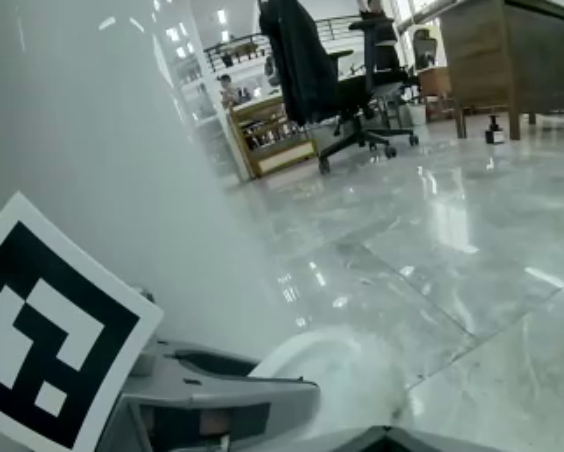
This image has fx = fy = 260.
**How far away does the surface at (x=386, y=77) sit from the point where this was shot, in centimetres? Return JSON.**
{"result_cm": 132.5}

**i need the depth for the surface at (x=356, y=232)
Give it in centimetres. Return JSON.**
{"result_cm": 55.9}

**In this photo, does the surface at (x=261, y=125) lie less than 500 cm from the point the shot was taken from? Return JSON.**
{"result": true}

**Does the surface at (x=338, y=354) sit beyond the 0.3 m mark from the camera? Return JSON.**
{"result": false}

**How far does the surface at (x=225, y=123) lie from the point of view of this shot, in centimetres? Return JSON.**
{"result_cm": 313.5}

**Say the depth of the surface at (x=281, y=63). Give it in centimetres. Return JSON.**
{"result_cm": 159.8}

